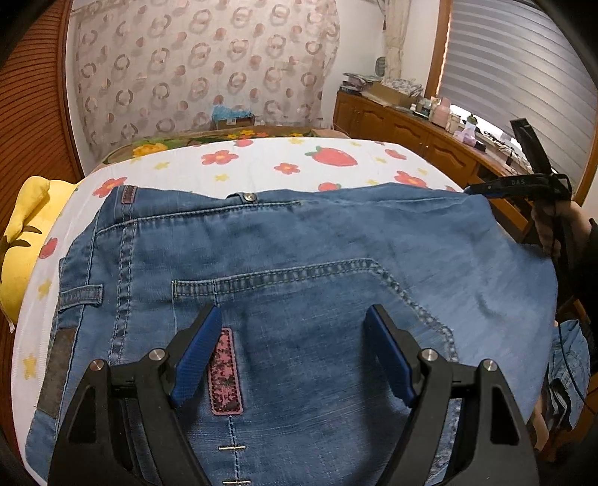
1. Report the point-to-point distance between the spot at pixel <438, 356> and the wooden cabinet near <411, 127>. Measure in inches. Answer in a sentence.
In the real scene, the spot at pixel <438, 356> and the wooden cabinet near <411, 127> are separated by 64.9 inches, point to point.
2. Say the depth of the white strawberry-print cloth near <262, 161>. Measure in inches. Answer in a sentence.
The white strawberry-print cloth near <262, 161> appears at a camera distance of 12.0 inches.
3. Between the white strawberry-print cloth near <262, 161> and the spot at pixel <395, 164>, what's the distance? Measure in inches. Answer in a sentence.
As the crow flies, the white strawberry-print cloth near <262, 161> to the spot at pixel <395, 164> is 9.4 inches.
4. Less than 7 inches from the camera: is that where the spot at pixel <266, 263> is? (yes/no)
Yes.
